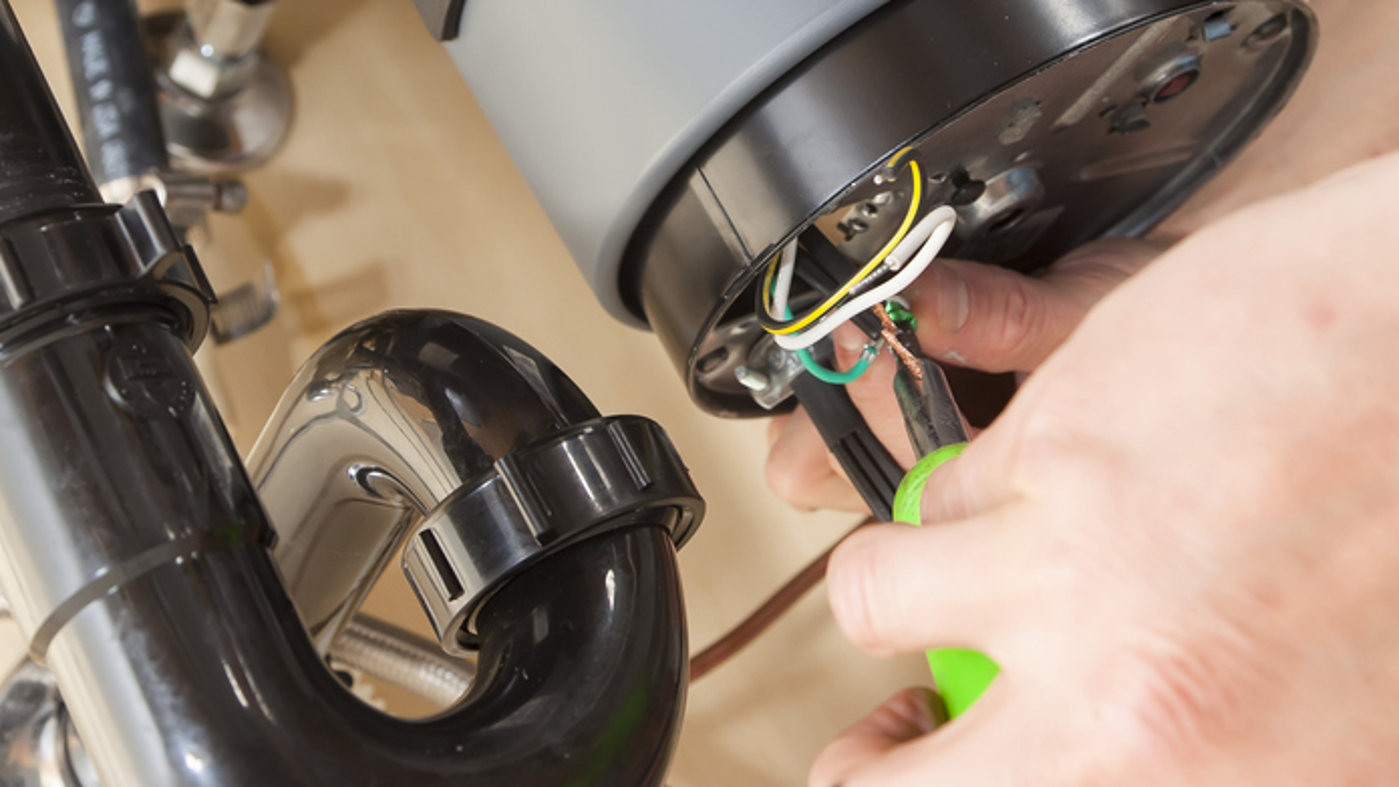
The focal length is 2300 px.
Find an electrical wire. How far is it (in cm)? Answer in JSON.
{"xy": [880, 284], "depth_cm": 47.1}
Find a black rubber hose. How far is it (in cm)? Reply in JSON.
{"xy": [105, 51], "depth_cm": 62.3}
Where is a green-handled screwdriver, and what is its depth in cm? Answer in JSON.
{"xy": [975, 683], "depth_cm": 42.2}
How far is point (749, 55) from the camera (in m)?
0.448
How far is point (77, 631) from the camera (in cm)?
39.8
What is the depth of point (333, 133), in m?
0.683
